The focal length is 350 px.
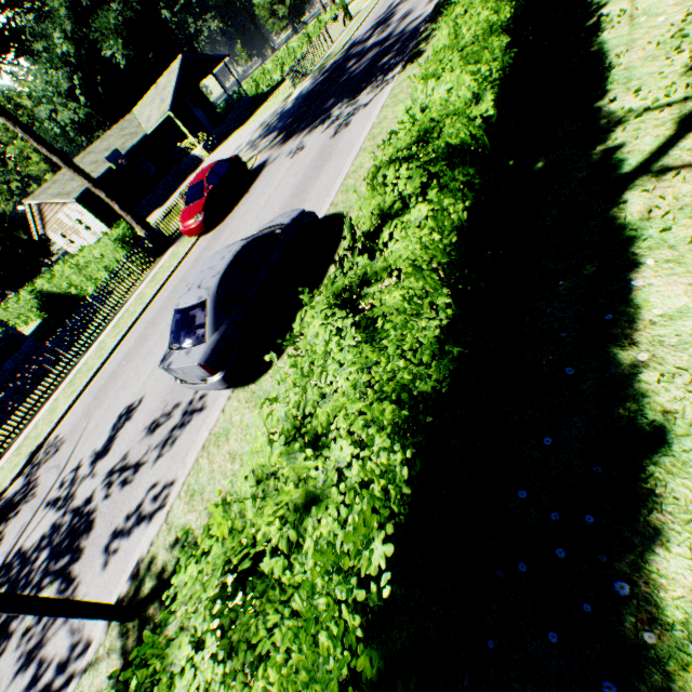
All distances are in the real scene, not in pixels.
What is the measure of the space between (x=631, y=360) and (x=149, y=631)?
14.5 ft

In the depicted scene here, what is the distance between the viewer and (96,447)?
888cm

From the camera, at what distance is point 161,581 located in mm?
4859

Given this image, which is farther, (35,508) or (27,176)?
(27,176)

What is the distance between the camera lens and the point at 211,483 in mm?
5480

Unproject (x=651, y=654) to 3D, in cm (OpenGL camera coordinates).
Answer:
(201, -203, -227)

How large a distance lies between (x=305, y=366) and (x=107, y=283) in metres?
17.3

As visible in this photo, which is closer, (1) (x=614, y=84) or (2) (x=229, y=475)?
(2) (x=229, y=475)

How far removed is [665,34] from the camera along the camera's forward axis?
19.6ft

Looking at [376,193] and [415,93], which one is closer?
[376,193]

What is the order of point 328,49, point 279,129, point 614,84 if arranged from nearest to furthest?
1. point 614,84
2. point 279,129
3. point 328,49

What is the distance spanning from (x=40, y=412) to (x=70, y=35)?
49.0 metres

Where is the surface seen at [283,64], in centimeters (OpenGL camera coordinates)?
(-679, 3078, -3781)

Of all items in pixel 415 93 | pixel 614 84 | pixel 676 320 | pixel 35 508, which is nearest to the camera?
pixel 676 320

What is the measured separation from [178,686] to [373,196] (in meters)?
4.19

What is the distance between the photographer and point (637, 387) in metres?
3.18

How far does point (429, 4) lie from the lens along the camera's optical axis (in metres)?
18.2

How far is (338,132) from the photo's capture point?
44.4ft

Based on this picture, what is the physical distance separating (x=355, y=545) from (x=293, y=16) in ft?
346

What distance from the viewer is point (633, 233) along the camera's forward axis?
411 centimetres

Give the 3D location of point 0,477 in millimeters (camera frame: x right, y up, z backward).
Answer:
(-11373, -4325, -11391)

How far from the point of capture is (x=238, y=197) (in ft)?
54.4

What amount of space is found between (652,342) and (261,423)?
16.7 ft
